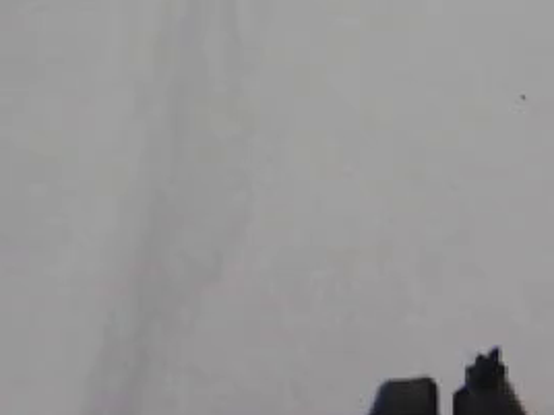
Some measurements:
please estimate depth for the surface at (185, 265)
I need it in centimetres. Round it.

25 cm.

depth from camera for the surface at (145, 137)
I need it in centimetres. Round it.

27 cm.

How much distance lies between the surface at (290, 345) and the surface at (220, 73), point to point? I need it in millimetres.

87 mm.

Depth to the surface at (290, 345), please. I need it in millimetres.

231 mm.

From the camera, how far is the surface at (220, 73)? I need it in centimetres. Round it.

28 cm.

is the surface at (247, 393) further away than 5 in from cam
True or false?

True.

